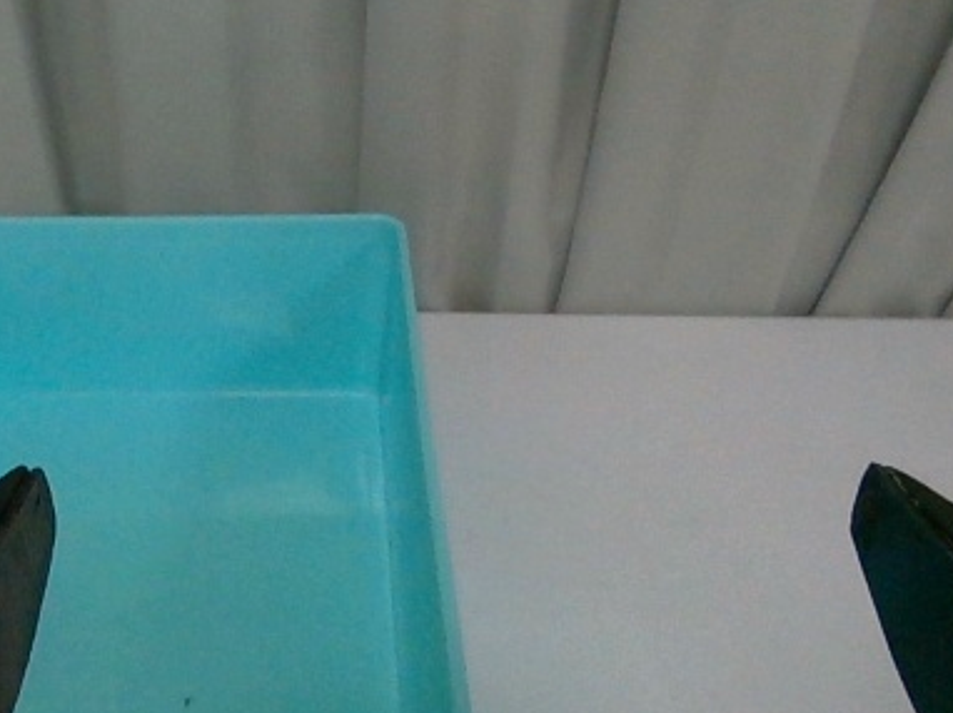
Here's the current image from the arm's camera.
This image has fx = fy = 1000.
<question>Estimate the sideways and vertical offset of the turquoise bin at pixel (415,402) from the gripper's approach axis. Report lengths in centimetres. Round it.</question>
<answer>2 centimetres to the right and 15 centimetres down.</answer>
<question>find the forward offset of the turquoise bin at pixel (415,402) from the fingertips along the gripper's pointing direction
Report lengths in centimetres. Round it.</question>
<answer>21 centimetres.</answer>
